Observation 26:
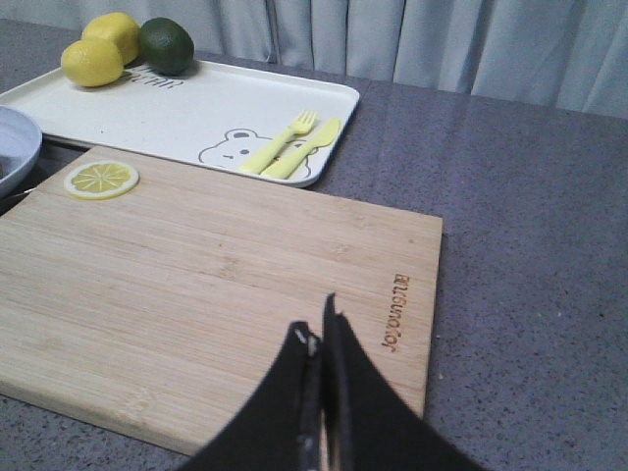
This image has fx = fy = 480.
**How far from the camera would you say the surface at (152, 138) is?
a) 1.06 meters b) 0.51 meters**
b

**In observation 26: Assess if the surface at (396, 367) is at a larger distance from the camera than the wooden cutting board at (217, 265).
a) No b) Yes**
a

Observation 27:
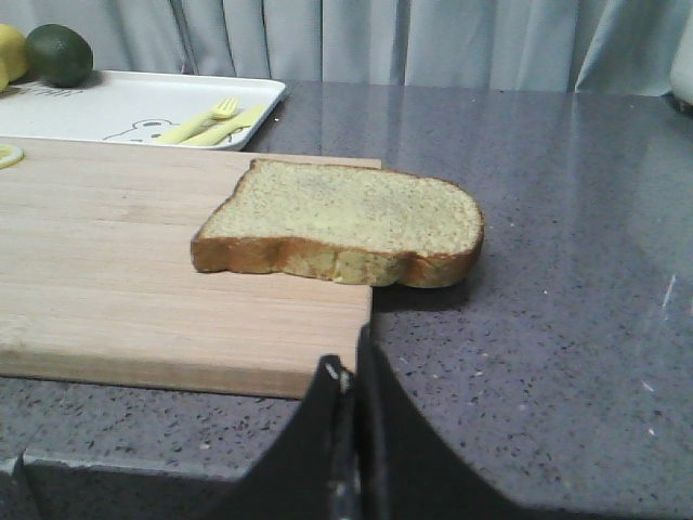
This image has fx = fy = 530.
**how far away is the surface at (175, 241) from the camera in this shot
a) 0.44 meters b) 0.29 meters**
b

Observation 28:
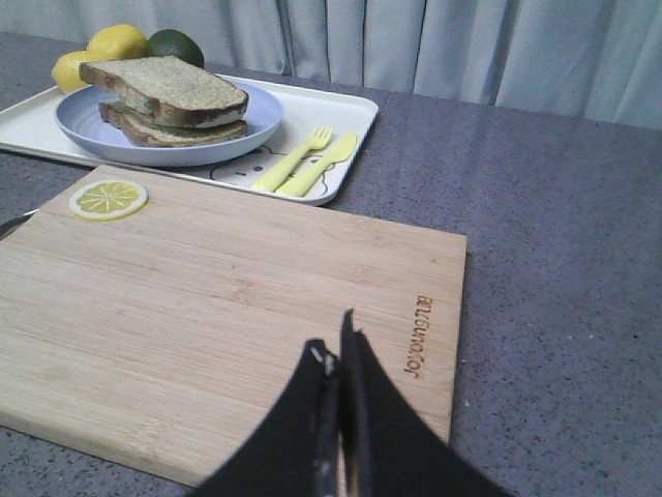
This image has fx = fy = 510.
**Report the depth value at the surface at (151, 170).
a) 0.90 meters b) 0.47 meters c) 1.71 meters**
b

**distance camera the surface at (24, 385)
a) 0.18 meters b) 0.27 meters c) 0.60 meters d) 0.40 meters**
b

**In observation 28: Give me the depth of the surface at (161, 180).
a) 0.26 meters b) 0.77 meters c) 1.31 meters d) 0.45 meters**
d

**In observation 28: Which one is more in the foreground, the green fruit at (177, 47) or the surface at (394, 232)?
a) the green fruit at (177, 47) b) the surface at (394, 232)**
b

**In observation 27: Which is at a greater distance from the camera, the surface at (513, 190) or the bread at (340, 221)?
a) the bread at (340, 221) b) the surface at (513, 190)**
b

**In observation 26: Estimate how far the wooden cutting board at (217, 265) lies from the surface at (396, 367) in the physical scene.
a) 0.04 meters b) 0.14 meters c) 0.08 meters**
b

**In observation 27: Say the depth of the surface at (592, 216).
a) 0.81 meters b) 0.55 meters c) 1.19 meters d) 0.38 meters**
d

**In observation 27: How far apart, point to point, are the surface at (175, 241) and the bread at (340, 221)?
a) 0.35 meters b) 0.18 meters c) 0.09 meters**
c

